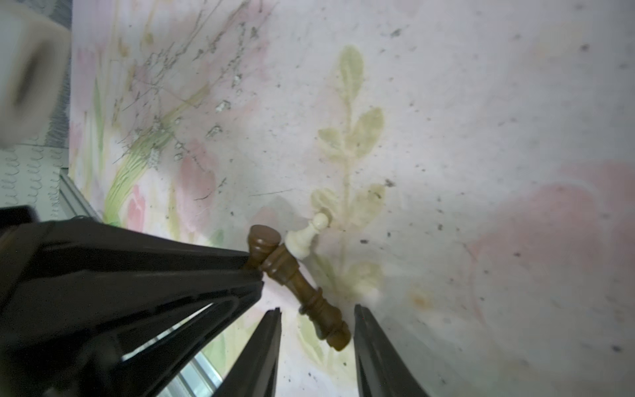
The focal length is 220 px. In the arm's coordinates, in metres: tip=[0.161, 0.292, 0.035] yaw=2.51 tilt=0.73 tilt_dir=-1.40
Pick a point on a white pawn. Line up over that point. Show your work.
White pawn: at (298, 239)
Where the gripper would land: (332, 306)
Error right in the picture ≈ -0.018 m
Error up in the picture ≈ 0.029 m
Picture right, in the arm's axes = (cos(yaw), sin(yaw)) = (cos(2.51), sin(2.51)) = (-0.807, 0.590)
Picture up, in the arm's axes = (-sin(yaw), cos(yaw)) = (-0.590, -0.807)
Move = error right · picture right + error up · picture up = -0.018 · (-0.807, 0.590) + 0.029 · (-0.590, -0.807) = (-0.003, -0.034) m
New position = tip + move = (0.161, 0.292) + (-0.003, -0.034) = (0.158, 0.258) m
Length of the move = √((-0.003)² + (-0.034)²) = 0.034 m
Lined up to begin with (within 0.02 m)? 0.034 ≥ 0.02, so no
